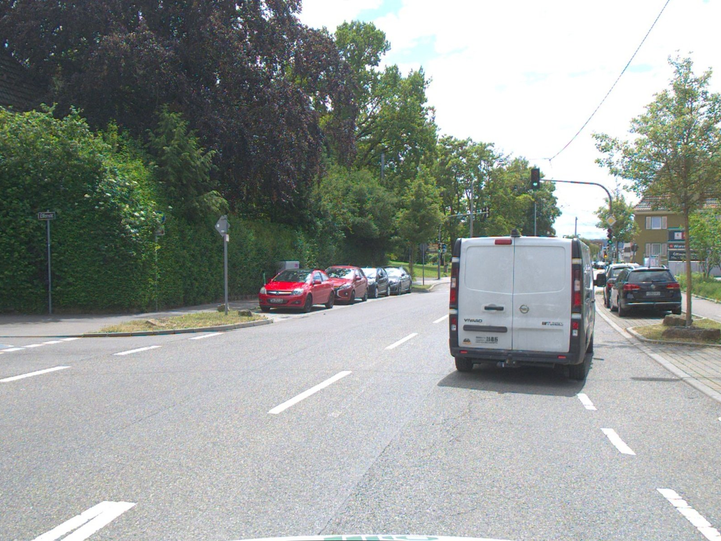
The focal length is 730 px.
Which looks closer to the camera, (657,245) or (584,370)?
(584,370)

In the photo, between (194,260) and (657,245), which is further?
(657,245)

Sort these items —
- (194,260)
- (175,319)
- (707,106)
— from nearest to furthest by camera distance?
(707,106) → (175,319) → (194,260)

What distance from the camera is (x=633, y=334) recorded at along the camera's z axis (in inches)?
669

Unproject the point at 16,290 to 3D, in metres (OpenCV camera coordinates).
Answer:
(-9.71, 0.54, 20.31)

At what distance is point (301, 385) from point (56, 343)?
818 cm

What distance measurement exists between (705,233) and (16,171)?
2692cm

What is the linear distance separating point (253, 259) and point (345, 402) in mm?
22946

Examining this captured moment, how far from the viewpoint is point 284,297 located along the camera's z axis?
24139 mm

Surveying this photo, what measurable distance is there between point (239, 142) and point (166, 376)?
18723 millimetres

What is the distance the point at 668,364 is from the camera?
1184 cm

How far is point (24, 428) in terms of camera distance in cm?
702

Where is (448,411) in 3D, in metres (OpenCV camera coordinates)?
(0.95, 1.46, 7.90)

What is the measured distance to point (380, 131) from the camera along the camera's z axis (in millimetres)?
53780

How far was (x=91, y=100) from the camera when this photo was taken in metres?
25.2

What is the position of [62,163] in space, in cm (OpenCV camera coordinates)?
(-878, -300, 2119)

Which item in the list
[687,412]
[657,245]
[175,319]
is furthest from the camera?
[657,245]

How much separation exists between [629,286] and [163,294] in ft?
47.4

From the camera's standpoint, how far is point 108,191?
21632 millimetres

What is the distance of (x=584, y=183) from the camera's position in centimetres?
3933

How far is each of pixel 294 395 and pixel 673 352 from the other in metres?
8.14

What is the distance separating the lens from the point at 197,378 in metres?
9.93

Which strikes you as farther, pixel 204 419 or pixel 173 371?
pixel 173 371
